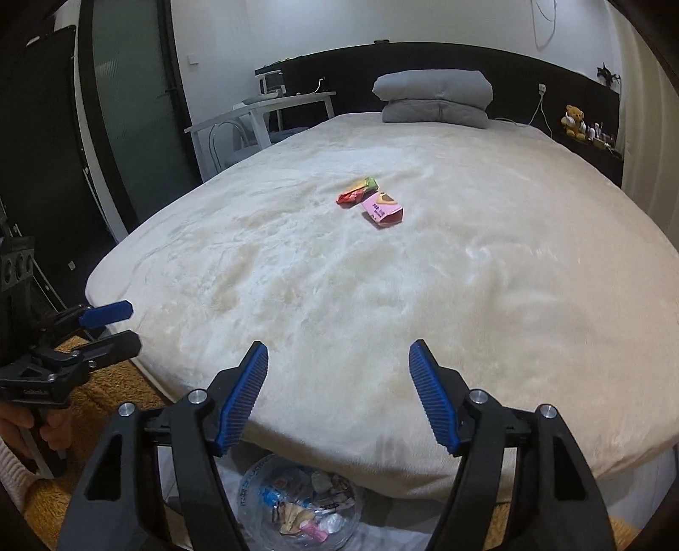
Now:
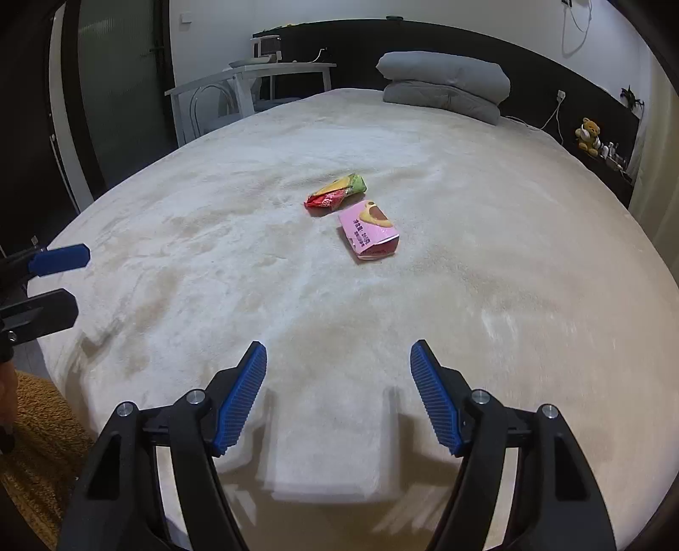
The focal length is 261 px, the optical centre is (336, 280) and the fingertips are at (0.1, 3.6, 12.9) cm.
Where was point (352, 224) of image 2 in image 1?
[371, 207]
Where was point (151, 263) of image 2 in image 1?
[229, 245]
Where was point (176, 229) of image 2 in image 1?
[243, 225]
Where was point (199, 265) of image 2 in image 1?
[270, 241]
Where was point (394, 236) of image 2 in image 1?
[399, 208]
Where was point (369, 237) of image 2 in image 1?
[384, 211]
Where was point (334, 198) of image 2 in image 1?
[357, 194]
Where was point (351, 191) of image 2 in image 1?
[368, 189]
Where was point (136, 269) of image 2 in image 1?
[218, 249]
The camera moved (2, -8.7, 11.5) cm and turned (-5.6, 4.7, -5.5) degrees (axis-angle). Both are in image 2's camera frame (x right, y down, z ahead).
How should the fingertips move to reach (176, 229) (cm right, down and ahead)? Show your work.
Match in image 1: (243, 225)
Lens distortion: too large to triangulate
Estimated depth ≈ 27.3 cm
Right of the camera ≈ -19.7 cm
Down from the camera ≈ -6.3 cm
Offset = (right, down, depth) − fingertips = (-19.7, -6.3, 27.3) − (0.1, 3.6, 12.9) = (-19.8, -9.9, 14.4) cm
Between the fingers? no
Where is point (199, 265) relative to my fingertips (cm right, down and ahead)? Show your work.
Match in image 1: (270, 241)
Lens distortion: significant, but it mostly cancels in the depth
Without the rotation = (270, 241) rotated by (5.6, -4.7, 5.5) degrees = (251, 206)
Parallax in y = 206 − 265 = -59 px
Pixels from centre = 206 − 280 = -74 px
Depth = (focal length × move down − pixels from centre × move ahead) / parallax = (261 × (-8.7) − (-74) × 11.5) / (-59) = (-2270.7 − (-851)) / (-59) = -1419.7 / (-59) = 24.1 cm
Right of the camera ≈ -14.0 cm
Down from the camera ≈ -1.6 cm
Offset = (right, down, depth) − fingertips = (-14.0, -1.6, 24.1) − (0.1, 3.6, 12.9) = (-14.1, -5.2, 11.2) cm
Between the fingers? no
